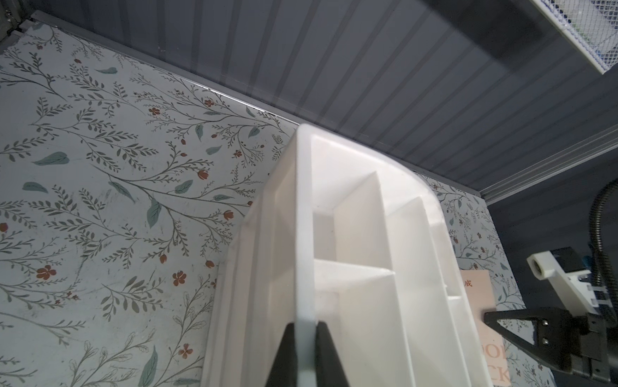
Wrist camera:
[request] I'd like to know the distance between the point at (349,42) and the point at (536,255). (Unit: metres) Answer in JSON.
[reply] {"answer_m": 0.430}
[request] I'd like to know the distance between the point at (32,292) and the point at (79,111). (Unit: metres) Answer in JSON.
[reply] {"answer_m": 0.233}
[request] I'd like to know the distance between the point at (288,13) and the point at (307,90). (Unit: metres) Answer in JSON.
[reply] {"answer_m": 0.142}
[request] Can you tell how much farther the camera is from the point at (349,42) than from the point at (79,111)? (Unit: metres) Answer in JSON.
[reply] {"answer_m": 0.105}
